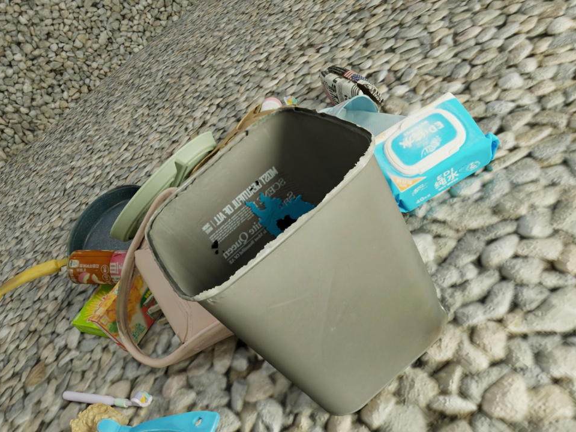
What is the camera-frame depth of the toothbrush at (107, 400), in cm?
74.5
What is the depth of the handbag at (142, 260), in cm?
71.4
